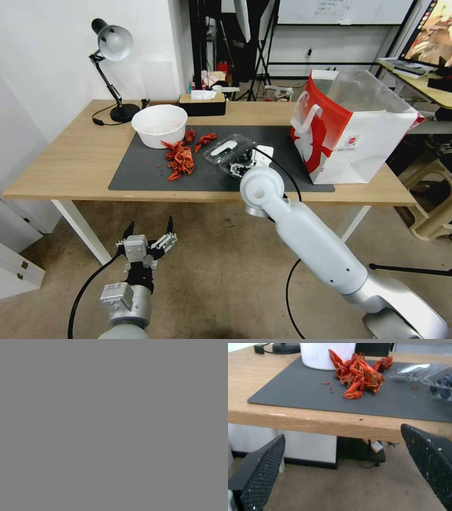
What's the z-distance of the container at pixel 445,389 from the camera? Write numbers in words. thirty-one centimetres
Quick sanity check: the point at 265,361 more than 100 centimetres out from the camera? no
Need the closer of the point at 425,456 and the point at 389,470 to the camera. the point at 425,456
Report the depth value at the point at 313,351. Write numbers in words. forty-three centimetres
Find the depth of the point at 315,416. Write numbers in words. twenty-five centimetres
